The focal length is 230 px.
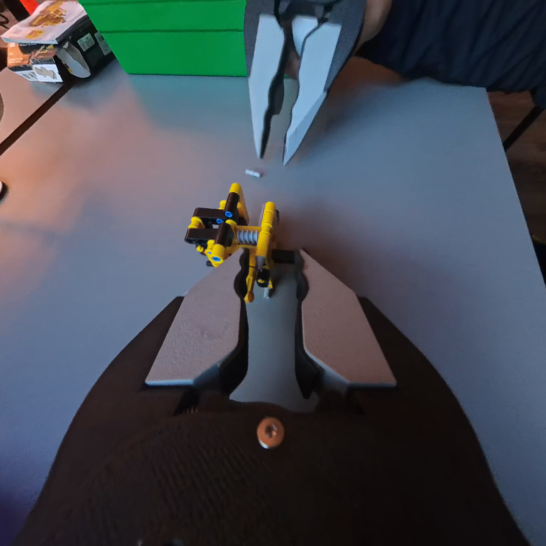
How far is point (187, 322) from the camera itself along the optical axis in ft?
0.27

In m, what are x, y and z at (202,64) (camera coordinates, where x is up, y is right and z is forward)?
(0.295, -0.099, 0.324)

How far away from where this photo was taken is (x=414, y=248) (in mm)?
192

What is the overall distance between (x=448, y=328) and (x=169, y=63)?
472 millimetres

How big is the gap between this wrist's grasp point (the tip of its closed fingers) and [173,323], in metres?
0.09

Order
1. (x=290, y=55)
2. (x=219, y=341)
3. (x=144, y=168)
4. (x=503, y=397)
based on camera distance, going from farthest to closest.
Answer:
(x=144, y=168) > (x=290, y=55) > (x=503, y=397) > (x=219, y=341)

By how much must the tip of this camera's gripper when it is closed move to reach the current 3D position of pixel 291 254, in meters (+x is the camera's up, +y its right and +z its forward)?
(-0.001, 0.014, 0.019)

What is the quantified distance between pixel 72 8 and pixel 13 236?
0.39m

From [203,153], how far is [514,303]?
0.32m

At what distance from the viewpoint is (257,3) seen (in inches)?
7.14

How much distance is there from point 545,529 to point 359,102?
1.253 feet

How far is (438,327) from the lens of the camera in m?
0.16

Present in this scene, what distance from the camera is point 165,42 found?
0.31m

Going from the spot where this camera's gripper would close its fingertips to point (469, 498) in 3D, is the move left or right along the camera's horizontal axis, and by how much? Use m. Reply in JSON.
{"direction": "right", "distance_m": 0.038}

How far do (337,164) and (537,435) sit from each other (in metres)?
0.25

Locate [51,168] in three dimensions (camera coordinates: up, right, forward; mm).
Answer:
(125, -266, 274)

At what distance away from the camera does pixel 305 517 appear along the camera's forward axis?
3.9 centimetres

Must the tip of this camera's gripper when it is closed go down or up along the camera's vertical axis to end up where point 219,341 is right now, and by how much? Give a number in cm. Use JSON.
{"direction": "down", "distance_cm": 3.8}

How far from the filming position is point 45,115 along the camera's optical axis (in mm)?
327

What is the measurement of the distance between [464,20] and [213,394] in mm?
396

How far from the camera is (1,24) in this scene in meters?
1.88

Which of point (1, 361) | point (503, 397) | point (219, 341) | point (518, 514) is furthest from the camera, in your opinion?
point (1, 361)

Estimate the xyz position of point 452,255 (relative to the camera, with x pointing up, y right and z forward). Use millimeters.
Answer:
(14, 146, 186)

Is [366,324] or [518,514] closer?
[366,324]

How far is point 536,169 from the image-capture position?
3.864 ft

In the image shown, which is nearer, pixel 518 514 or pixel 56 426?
pixel 518 514

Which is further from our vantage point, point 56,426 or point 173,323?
point 56,426
